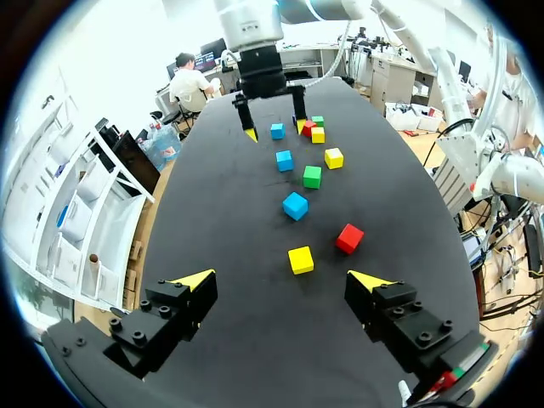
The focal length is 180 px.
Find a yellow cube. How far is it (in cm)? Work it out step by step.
Position in the image: (300, 258)
Opposite edges: (290, 263), (312, 257)
Apparent size = sqrt((312 - 290)**2 + (263 - 257)**2) = 23 px
True size ~ 3.1 cm
Distance = focal length * true size / apparent size = 180 * 3.1 / 23 = 24.3 cm
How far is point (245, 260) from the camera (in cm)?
28.4
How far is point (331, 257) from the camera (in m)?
0.27
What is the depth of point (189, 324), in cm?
6.9
